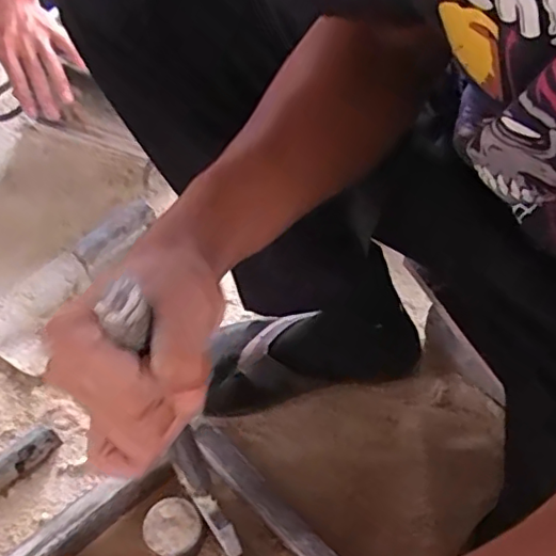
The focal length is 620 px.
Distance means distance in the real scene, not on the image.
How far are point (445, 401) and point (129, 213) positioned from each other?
1.378ft

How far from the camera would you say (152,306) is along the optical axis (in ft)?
0.878

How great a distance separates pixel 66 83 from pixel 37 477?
48.1 centimetres

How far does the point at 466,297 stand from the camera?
1.985ft

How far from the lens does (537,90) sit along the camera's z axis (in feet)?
0.789

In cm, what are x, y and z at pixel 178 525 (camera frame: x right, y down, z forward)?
(-7.7, 19.4, 47.3)

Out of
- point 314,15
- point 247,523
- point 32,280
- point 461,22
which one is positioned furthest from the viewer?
point 32,280

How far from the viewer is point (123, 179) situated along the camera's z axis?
34.43 inches

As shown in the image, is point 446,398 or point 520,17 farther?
point 446,398

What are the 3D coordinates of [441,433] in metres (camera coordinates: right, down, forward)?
(0.179, 0.171, 0.647)

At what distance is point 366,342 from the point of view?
0.608 m

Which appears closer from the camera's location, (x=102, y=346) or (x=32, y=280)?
(x=102, y=346)

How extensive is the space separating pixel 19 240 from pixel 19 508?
0.343m

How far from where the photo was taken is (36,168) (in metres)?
0.901

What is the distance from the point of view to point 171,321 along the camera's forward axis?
263mm

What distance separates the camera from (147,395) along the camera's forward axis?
260 millimetres

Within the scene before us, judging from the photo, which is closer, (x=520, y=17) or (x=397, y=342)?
(x=520, y=17)

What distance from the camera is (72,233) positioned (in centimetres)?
80.8

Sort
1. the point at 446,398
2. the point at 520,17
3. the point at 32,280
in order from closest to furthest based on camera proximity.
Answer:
the point at 520,17 → the point at 446,398 → the point at 32,280

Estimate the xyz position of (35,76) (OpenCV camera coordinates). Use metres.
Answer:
(-0.293, -0.243, 0.815)

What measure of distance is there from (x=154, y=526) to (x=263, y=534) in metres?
0.090

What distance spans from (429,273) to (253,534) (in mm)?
315

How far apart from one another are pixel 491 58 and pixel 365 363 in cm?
38.1
